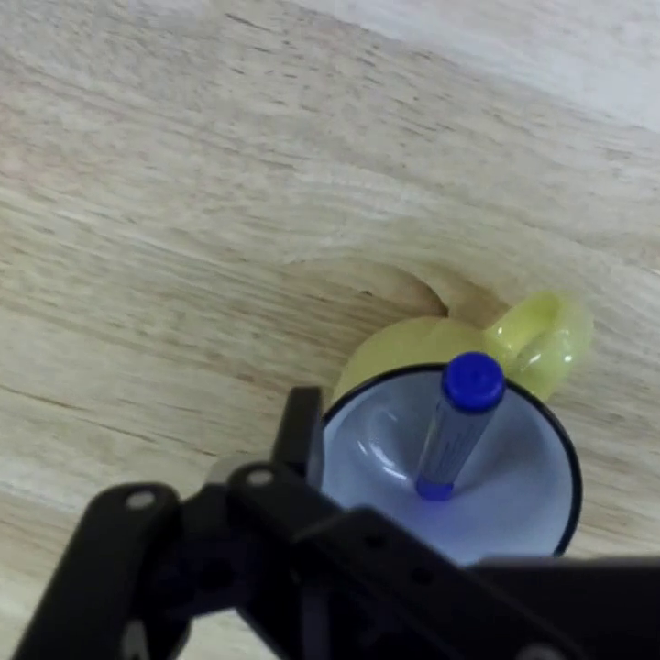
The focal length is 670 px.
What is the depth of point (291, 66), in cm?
27.3
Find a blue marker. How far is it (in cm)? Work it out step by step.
Position in the image: (473, 374)
Endpoints: (432, 420), (483, 433)
Span in the image = sqrt((483 - 432)^2 + (433 - 420)^2) = 53 px
Physical span ≈ 1.6 cm
Distance = focal length * physical span / span in the image = 670 * 1.6 / 53 = 20.2 cm
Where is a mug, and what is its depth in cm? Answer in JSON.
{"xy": [506, 516], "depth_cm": 26.8}
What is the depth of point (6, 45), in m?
0.27
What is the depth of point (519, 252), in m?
0.29
